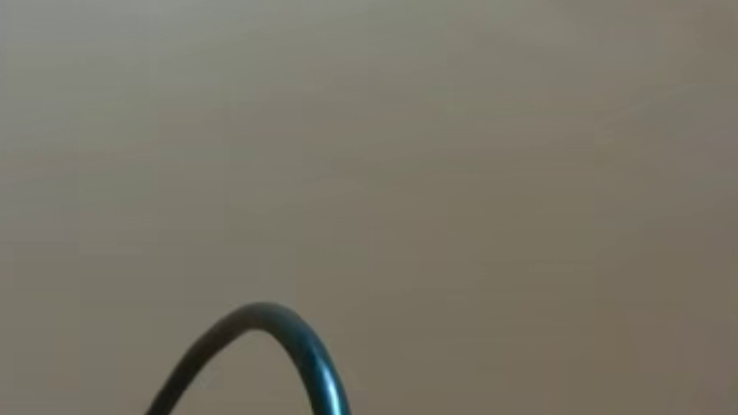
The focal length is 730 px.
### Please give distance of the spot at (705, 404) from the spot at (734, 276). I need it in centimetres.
About 9.1 centimetres.

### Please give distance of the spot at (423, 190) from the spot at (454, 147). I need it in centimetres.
About 3.2 centimetres.

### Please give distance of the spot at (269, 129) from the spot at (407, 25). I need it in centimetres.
About 9.9 centimetres.

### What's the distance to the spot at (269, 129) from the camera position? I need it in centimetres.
Looks like 39.4 centimetres.

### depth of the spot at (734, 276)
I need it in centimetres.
About 50.4 centimetres.

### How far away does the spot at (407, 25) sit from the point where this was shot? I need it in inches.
Around 16.4 inches.

